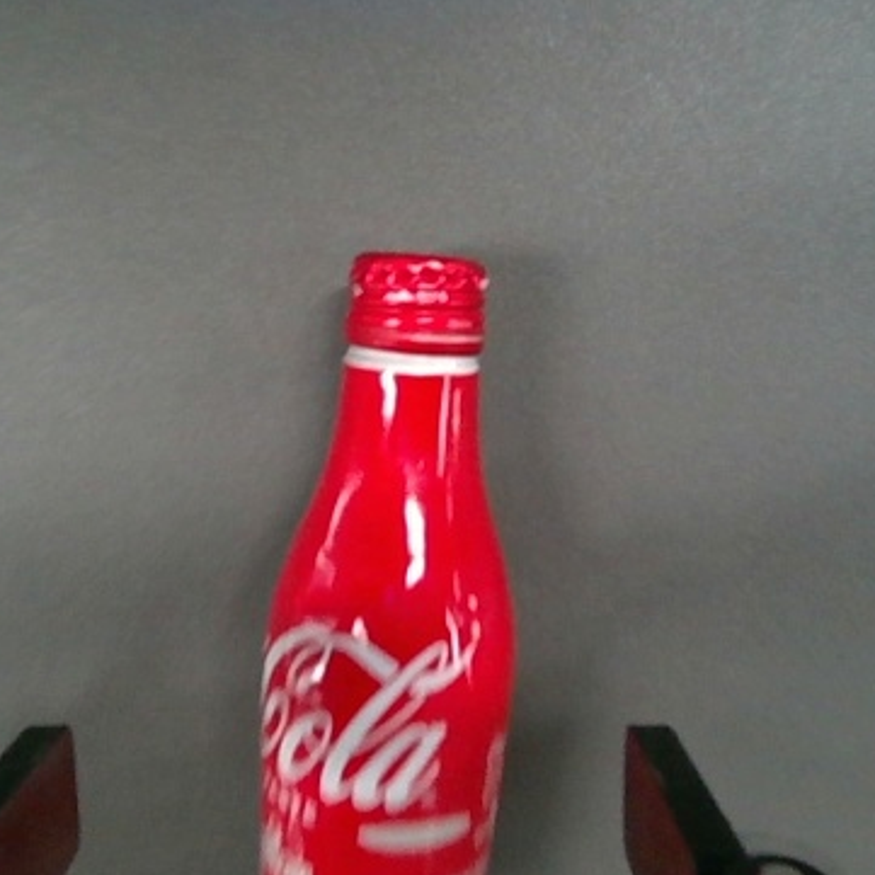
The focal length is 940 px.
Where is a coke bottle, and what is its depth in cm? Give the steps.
Position in the image: (391, 689)
Edges: (267, 625), (514, 635)
Size in pixels = sqrt((514 - 267)^2 + (635 - 625)^2) = 247 px
Real size ≈ 4.7 cm
Depth = focal length * real size / size in pixels = 940 * 4.7 / 247 = 17.9 cm
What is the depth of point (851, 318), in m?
0.205
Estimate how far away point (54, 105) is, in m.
0.204
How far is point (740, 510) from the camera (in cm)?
21.0
